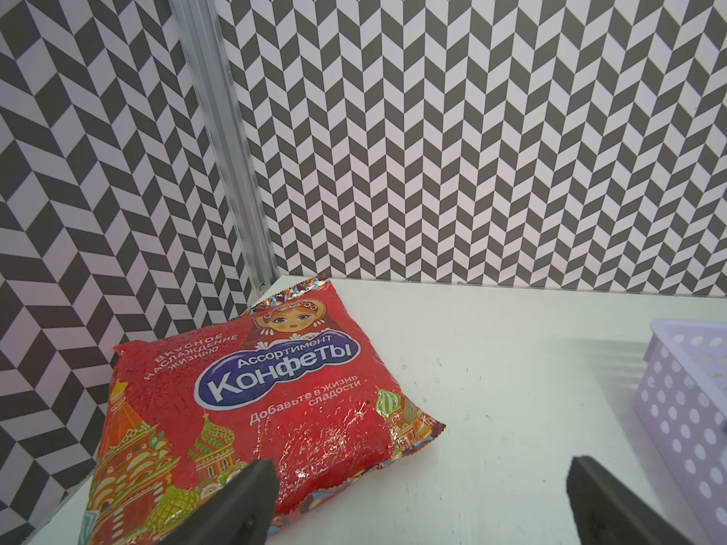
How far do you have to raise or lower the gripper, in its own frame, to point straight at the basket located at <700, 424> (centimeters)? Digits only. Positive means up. -7.0
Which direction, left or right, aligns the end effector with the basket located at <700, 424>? right
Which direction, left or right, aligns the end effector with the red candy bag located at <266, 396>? left
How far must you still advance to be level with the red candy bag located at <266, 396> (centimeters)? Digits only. 11.3
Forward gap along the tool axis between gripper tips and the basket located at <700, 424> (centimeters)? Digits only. 7.7
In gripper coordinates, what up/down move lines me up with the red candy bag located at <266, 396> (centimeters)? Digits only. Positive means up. -8.4
